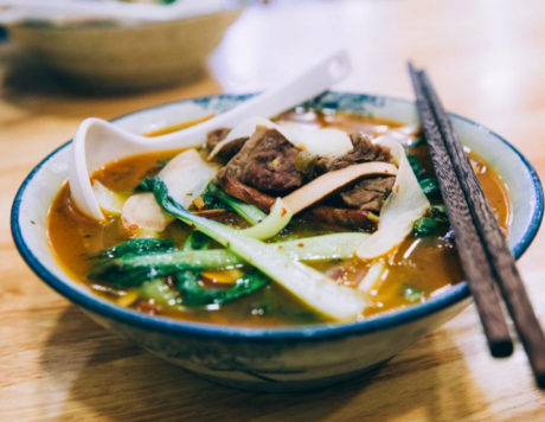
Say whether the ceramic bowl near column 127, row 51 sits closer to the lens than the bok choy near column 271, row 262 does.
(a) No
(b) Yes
(a) No
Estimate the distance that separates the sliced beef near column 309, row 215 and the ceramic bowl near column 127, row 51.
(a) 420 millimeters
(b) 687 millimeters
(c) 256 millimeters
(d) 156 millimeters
(c) 256 millimeters
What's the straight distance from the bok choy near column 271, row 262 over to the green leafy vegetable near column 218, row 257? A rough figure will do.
23 millimeters
